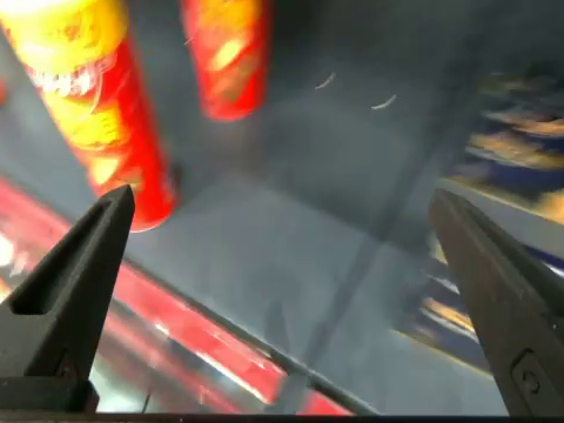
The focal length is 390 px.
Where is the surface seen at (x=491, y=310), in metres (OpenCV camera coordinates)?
(0.049, 0.023, 0.094)

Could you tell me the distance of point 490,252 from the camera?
9.7cm

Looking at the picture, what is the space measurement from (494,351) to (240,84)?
350mm

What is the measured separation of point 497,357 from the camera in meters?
0.092

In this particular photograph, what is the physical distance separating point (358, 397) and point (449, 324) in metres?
0.079

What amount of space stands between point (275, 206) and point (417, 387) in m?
0.184

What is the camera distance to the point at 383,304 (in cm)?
30.9

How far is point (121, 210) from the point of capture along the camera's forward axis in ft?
0.355

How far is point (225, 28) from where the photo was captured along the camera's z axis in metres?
0.341

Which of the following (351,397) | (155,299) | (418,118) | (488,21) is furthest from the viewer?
(418,118)

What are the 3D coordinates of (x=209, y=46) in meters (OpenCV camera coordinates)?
(-0.069, -0.155, 0.356)

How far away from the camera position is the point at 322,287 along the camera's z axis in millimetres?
315

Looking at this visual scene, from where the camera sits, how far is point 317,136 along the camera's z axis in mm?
414

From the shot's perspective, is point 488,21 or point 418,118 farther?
point 418,118

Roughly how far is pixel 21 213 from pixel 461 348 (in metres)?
0.390

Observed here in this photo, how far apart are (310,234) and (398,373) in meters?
0.129

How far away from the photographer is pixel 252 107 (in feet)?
1.397

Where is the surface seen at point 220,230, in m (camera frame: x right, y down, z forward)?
(-0.056, 0.017, 0.342)

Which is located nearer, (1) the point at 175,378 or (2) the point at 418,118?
(1) the point at 175,378

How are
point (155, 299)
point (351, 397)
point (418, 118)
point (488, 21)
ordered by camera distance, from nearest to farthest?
1. point (351, 397)
2. point (155, 299)
3. point (488, 21)
4. point (418, 118)

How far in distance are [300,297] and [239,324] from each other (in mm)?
53

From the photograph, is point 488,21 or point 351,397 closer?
point 351,397

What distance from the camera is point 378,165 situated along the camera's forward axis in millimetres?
393
